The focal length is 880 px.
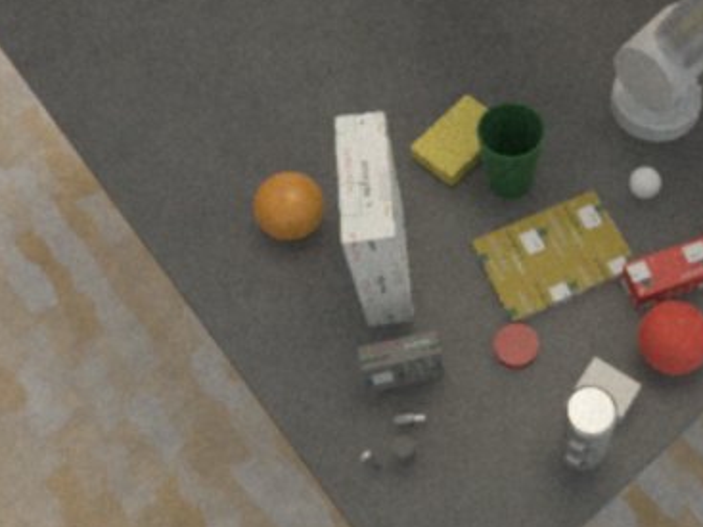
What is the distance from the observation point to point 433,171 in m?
1.149

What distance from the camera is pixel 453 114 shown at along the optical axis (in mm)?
1164

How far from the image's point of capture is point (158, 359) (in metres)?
2.153

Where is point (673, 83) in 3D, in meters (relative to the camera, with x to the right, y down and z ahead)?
(0.388, -0.218, 1.019)

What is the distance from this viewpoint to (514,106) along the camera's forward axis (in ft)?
3.479

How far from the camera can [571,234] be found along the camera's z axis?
42.40 inches

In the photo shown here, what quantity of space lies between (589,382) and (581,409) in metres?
0.124

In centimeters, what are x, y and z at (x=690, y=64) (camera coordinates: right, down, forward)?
(40.6, -24.0, 100.6)

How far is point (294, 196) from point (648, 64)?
0.459 m

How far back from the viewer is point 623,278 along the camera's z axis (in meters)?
1.043

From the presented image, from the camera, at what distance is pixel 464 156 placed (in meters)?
1.131

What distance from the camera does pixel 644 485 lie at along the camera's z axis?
184.3cm

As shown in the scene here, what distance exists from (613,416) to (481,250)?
306 millimetres
